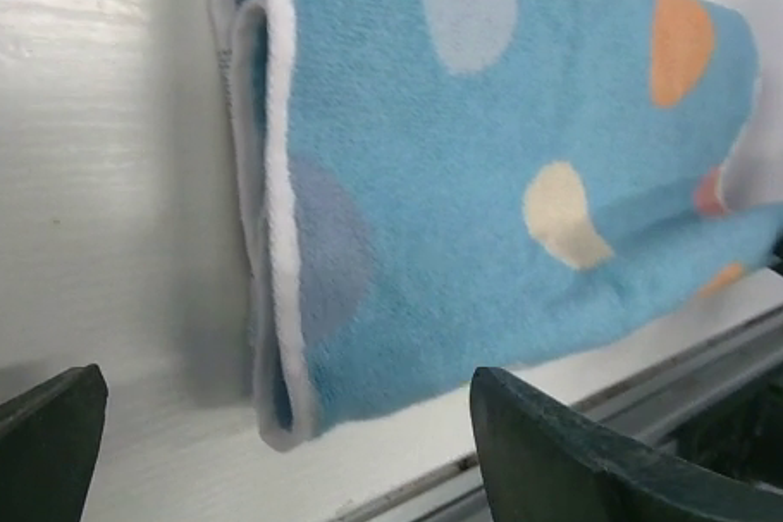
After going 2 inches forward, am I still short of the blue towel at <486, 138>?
yes
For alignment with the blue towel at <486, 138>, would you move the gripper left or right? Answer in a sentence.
The lateral correction needed for the blue towel at <486, 138> is to the right.
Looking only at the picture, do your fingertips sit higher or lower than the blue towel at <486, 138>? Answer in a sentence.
In the picture, the fingertips appear lower than the blue towel at <486, 138>.
